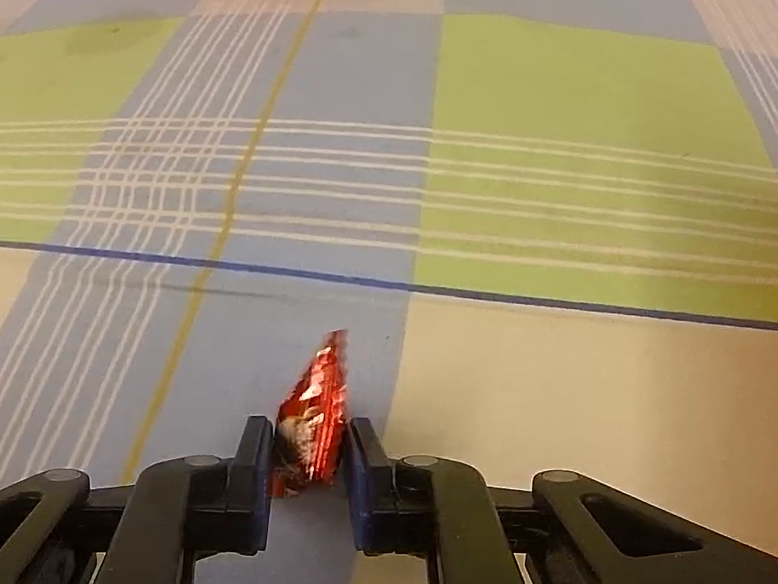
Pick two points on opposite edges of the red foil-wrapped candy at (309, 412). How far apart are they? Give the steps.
Actual span ≈ 1.4 cm
Endpoints: (278, 410), (345, 415)
Apparent span = √((345 - 278)² + (415 - 410)²) = 67 px
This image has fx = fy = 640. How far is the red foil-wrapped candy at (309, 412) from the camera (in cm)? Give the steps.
Distance from the camera = focal length × actual span / apparent span = 640 × 1.4 / 67 = 13.4 cm
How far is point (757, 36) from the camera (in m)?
0.271
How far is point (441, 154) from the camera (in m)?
0.241
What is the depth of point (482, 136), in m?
0.244
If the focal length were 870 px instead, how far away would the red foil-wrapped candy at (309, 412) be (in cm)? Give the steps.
Distance from the camera = focal length × actual span / apparent span = 870 × 1.4 / 67 = 18.2 cm
